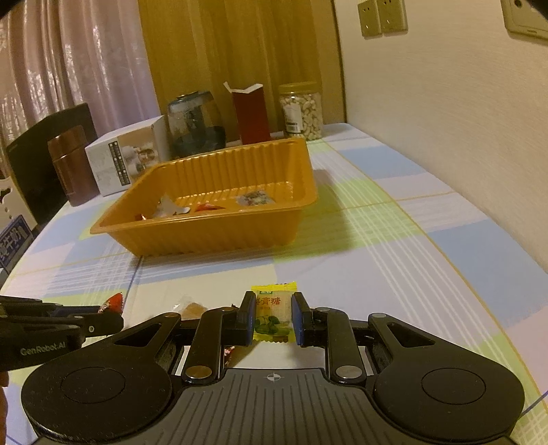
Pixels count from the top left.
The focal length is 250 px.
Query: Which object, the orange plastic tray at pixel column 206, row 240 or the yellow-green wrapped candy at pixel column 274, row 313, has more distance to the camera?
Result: the orange plastic tray
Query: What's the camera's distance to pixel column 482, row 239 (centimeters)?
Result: about 23.3cm
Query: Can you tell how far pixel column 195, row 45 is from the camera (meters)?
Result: about 0.502m
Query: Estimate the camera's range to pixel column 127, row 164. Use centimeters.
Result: about 50.5cm
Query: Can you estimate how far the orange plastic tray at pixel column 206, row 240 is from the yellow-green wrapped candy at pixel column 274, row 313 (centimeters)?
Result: about 16.7cm
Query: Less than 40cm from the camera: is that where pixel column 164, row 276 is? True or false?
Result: true
